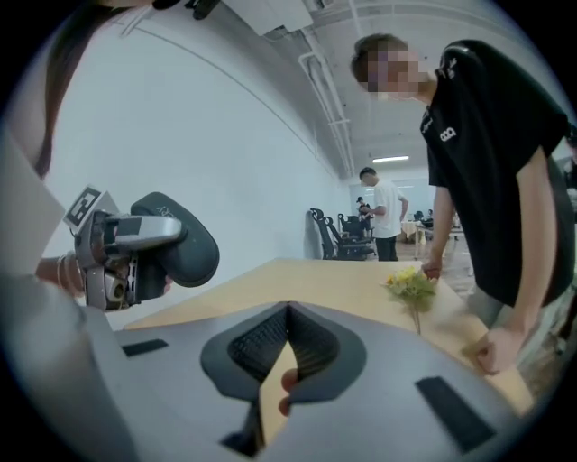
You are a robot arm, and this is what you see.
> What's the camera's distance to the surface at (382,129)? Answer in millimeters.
Roughly 3067 mm.
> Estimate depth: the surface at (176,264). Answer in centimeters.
Approximately 12.0 cm.
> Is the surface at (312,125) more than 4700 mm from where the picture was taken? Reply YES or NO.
NO
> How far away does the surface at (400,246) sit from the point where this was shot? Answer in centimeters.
The surface at (400,246) sits about 332.5 cm away.
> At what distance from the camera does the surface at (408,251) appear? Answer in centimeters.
It's 284.5 cm away.
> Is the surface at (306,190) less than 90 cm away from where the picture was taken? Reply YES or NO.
NO
